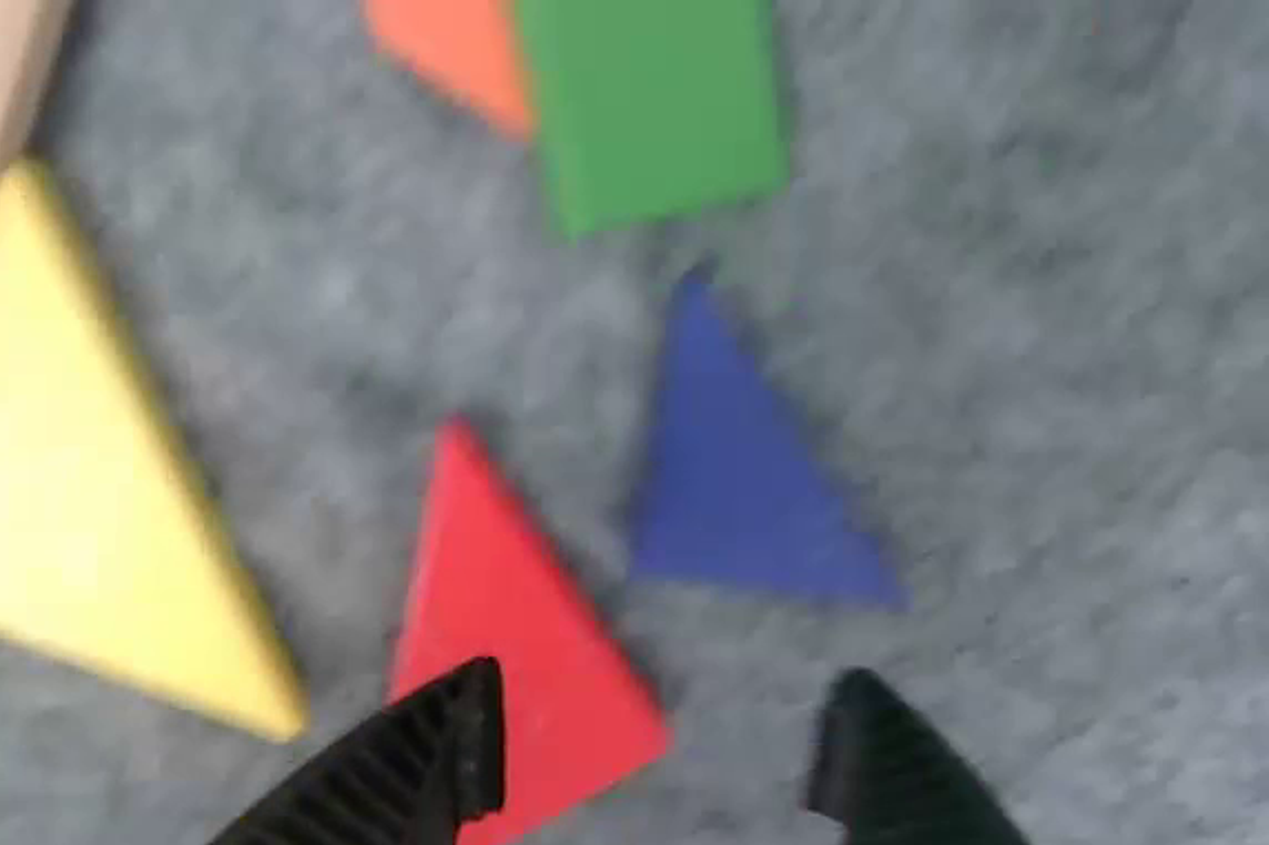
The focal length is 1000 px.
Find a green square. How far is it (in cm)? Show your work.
Position in the image: (655, 89)
Edges: (540, 119), (776, 77)
Apparent size = sqrt((776 - 540)^2 + (119 - 77)^2) = 240 px
Physical size ≈ 3.4 cm
Depth = focal length * physical size / apparent size = 1000 * 3.4 / 240 = 14.2 cm
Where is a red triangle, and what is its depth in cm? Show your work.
Position in the image: (493, 593)
Edges: (392, 684), (571, 580)
Apparent size = sqrt((571 - 392)^2 + (684 - 580)^2) = 207 px
Physical size ≈ 3.4 cm
Depth = focal length * physical size / apparent size = 1000 * 3.4 / 207 = 16.4 cm
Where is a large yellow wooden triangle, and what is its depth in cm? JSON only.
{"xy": [54, 526], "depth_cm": 15.2}
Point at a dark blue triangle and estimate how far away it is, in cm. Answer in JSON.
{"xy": [739, 508], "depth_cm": 16.0}
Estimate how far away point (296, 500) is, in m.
0.16
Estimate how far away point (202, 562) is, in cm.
15.5
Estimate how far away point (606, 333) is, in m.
0.16
